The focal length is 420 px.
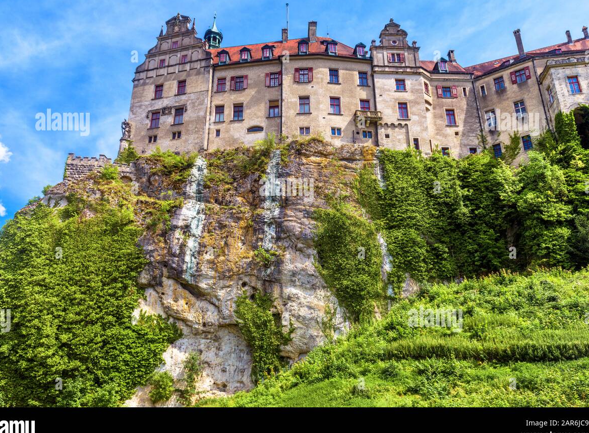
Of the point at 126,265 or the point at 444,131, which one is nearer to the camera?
the point at 126,265

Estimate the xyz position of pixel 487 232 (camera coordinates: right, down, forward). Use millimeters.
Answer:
(13414, 1097, 29254)

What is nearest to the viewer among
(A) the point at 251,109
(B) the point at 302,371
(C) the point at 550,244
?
(B) the point at 302,371

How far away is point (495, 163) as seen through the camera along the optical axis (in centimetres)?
3196

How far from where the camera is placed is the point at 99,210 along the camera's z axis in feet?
94.0

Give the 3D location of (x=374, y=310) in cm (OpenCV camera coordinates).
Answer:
(502, 587, 2620)

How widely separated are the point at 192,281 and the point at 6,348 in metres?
10.8

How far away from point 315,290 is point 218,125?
20.0 m

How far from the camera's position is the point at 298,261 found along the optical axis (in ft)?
89.7

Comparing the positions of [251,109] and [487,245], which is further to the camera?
[251,109]

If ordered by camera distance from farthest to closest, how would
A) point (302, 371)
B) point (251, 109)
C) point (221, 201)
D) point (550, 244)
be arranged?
point (251, 109)
point (221, 201)
point (550, 244)
point (302, 371)

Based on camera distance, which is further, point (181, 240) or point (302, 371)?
point (181, 240)

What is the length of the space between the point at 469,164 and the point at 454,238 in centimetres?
655

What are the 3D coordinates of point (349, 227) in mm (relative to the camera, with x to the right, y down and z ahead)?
(3686, 719, 27933)

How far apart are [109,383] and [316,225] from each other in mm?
15773

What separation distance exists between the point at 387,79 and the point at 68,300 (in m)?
32.6

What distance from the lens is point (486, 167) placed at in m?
31.6

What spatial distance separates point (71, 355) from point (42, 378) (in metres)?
1.78

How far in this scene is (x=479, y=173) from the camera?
31.4 m

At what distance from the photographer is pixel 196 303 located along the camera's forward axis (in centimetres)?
2733

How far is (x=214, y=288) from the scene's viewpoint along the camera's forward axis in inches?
1073

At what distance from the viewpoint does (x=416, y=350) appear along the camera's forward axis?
19.6m

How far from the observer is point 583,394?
44.0 ft
